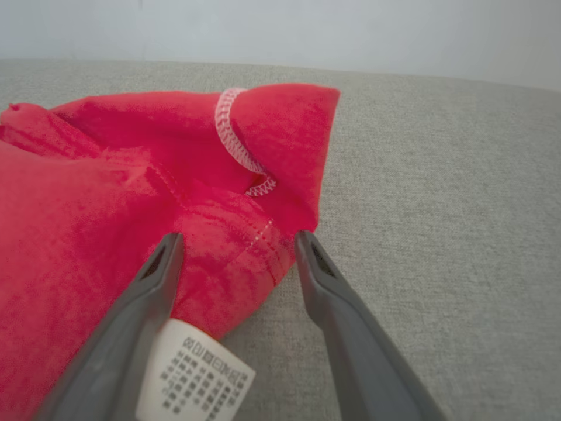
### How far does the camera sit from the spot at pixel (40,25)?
341 millimetres

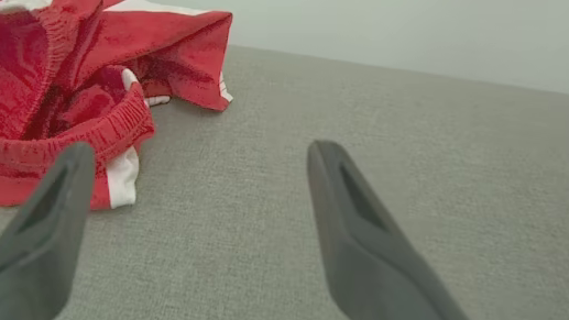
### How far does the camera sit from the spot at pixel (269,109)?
388 millimetres

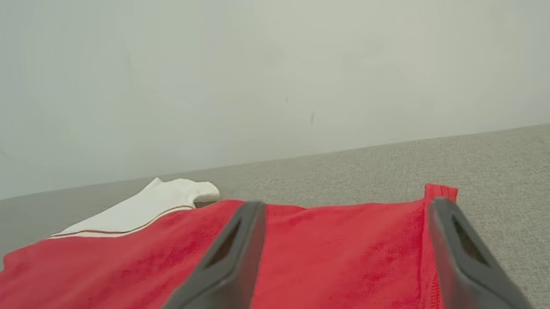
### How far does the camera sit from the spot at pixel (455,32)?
551 millimetres

